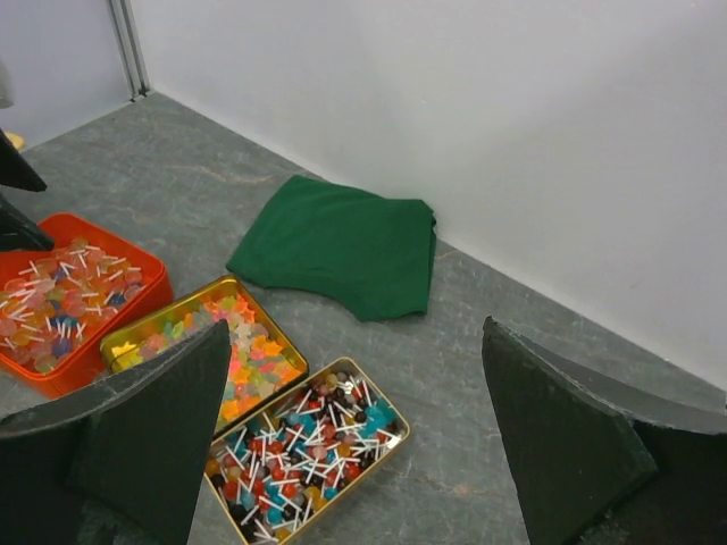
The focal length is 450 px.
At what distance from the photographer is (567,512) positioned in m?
0.09

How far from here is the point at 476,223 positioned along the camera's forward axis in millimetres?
687

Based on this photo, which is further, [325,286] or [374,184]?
[374,184]

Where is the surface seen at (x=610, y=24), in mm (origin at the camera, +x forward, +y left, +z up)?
(450, -255, 256)

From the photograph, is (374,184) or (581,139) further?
(374,184)

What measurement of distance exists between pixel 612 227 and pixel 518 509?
366 mm

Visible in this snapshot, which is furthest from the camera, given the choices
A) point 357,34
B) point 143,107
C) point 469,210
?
point 143,107

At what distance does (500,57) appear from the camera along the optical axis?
52.5 centimetres

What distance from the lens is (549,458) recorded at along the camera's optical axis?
9.8 cm

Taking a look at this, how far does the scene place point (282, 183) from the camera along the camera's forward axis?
0.76 metres

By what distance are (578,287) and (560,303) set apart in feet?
0.12

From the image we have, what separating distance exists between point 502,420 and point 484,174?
550mm

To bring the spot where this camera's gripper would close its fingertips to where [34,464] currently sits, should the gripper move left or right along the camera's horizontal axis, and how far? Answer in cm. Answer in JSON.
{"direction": "left", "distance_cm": 4.4}

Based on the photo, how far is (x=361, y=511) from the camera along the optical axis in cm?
45.3

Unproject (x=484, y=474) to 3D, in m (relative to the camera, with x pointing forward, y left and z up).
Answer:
(0.495, -0.138, -0.225)

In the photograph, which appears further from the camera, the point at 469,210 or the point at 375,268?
the point at 469,210

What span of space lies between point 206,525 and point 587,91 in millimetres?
611

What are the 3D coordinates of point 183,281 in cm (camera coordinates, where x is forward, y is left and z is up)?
(60.5, 24.3, -1.0)

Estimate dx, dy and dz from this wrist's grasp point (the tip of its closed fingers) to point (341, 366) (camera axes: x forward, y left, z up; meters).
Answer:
(0.371, 0.022, -0.087)

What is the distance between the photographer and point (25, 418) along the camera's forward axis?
76 mm

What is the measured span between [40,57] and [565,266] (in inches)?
36.37

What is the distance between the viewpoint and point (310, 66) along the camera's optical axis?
0.68 meters

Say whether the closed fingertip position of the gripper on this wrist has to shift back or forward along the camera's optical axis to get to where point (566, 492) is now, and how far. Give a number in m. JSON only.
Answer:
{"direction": "back", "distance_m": 0.059}

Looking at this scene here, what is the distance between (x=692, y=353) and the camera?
2.036ft

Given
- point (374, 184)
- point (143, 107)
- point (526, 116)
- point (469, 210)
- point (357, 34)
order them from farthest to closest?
point (143, 107) → point (374, 184) → point (469, 210) → point (357, 34) → point (526, 116)

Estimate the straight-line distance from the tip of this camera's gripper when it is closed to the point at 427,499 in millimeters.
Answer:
395

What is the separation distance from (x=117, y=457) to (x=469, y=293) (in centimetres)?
61.7
